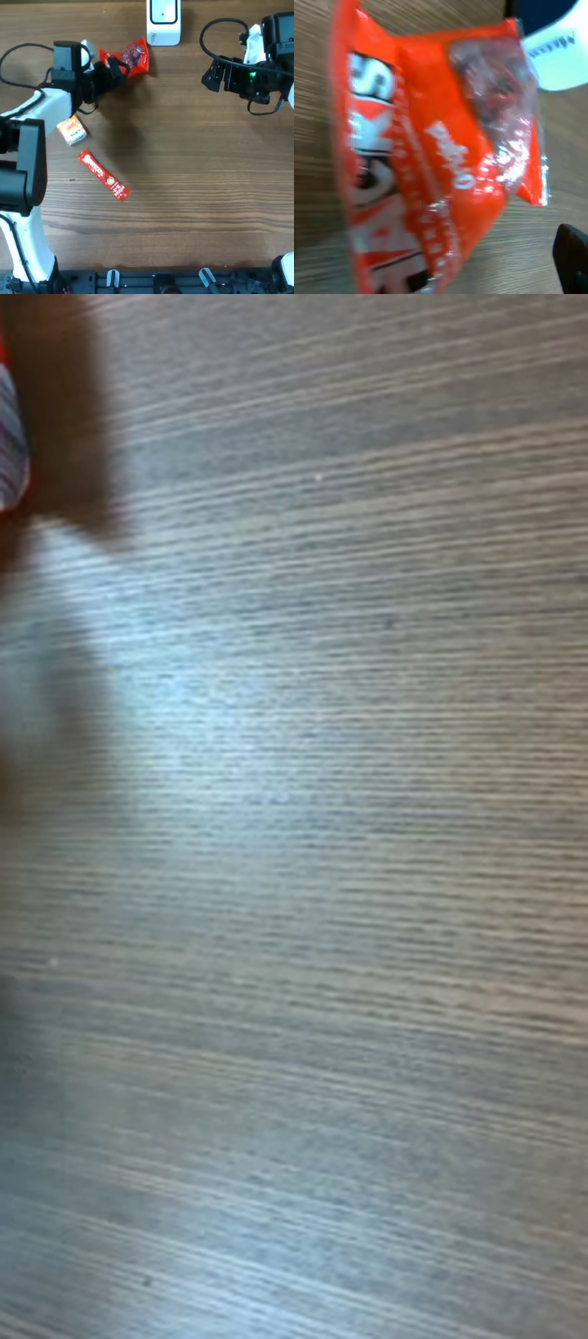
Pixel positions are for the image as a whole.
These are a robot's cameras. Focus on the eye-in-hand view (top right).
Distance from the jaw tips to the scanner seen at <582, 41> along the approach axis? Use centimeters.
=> 10.6 centimeters
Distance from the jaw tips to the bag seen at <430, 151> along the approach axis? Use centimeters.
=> 1.1 centimeters
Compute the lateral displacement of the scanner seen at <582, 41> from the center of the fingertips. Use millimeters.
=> Right: 99 millimeters
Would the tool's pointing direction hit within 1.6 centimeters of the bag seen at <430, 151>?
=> No
